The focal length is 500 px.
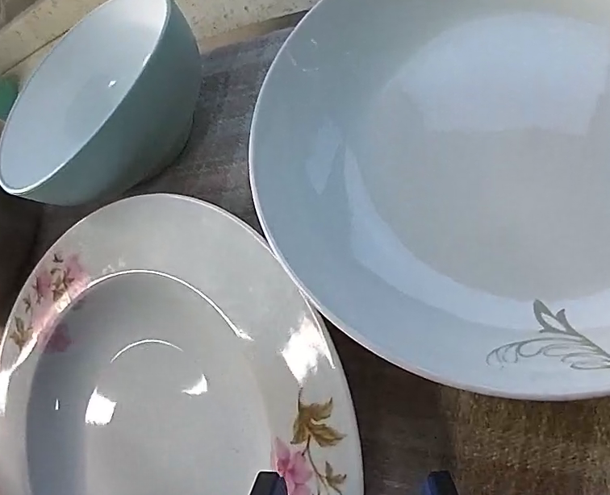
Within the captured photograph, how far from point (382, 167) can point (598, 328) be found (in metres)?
0.09

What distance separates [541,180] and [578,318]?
4.9 cm

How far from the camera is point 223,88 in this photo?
235 mm

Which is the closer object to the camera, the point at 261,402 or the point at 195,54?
the point at 261,402

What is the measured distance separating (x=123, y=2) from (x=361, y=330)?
0.655 ft

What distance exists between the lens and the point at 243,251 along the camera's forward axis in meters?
0.16

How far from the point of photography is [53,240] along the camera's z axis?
264 mm

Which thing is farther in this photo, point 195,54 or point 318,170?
point 195,54

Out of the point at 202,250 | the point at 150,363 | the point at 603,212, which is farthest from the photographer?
the point at 150,363

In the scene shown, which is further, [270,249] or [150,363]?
[150,363]

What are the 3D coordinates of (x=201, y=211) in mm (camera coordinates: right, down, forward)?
(-36, -13, 170)

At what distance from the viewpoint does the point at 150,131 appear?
0.19 metres

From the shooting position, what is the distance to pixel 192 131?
9.21 inches

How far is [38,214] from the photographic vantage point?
0.27 m

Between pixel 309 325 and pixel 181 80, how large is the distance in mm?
116

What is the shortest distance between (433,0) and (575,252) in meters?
0.11

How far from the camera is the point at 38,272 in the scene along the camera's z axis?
0.700 feet

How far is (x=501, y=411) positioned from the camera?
13.2 cm

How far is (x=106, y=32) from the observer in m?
0.22

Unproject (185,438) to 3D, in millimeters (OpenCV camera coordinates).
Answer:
(-47, 70, 175)

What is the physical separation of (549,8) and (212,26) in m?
0.22

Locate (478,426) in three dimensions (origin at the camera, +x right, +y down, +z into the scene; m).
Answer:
(0.051, 0.052, 0.133)

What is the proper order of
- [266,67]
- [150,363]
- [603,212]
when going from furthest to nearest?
[266,67] → [150,363] → [603,212]
